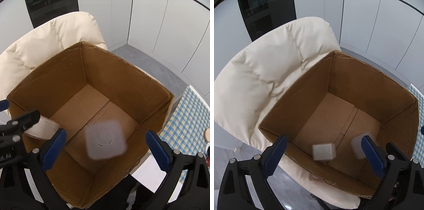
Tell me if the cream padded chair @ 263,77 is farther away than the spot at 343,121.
no

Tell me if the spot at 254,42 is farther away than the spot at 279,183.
no

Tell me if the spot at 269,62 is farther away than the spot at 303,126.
no

